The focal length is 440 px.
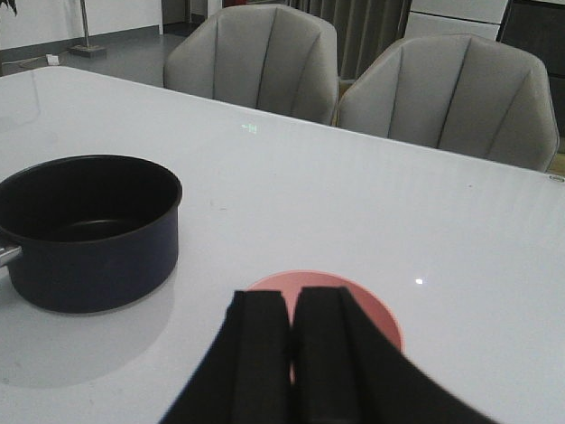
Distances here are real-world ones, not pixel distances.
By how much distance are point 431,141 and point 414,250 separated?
628 millimetres

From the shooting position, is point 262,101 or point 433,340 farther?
point 262,101

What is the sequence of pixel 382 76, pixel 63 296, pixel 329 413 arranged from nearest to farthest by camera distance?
pixel 329 413 < pixel 63 296 < pixel 382 76

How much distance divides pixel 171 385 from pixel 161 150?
17.98 inches

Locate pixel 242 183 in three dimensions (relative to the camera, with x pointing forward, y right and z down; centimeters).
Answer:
(65.7, -6.0, -4.3)

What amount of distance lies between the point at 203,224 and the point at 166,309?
0.15 meters

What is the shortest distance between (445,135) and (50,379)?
983mm

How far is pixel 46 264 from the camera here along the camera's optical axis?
0.37 meters

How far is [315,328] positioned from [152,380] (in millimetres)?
301

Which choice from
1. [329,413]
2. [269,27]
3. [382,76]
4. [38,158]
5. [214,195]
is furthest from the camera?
[269,27]

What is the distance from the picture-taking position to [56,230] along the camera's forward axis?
0.49 meters

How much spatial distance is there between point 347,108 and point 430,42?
25.5cm

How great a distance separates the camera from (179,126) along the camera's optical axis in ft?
2.71

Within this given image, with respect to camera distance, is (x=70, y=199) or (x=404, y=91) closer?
(x=70, y=199)

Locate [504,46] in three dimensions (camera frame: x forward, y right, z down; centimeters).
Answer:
(101.7, 51.4, -38.2)

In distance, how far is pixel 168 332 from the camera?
0.40m

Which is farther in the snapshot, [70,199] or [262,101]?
[262,101]

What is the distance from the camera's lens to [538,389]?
0.39 m

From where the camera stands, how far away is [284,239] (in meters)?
0.54

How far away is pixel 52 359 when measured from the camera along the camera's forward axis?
368mm

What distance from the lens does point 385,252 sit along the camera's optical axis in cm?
53.7

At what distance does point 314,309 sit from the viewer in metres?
0.11

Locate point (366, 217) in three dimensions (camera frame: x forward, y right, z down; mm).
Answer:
(603, 115, 7)
